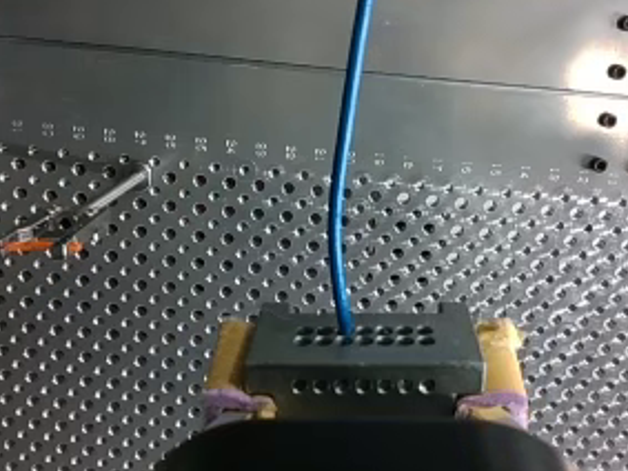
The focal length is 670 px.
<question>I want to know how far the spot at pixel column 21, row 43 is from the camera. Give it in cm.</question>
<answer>Roughly 44.2 cm.</answer>
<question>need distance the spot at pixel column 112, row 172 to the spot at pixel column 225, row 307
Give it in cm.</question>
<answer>Roughly 12.2 cm.</answer>
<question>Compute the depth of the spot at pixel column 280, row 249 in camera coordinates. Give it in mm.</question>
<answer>Roughly 472 mm.</answer>
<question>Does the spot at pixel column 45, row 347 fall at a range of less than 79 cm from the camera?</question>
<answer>Yes.</answer>
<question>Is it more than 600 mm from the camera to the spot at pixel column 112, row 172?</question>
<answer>No.</answer>
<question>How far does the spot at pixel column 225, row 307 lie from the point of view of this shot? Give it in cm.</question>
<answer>Roughly 48.7 cm.</answer>
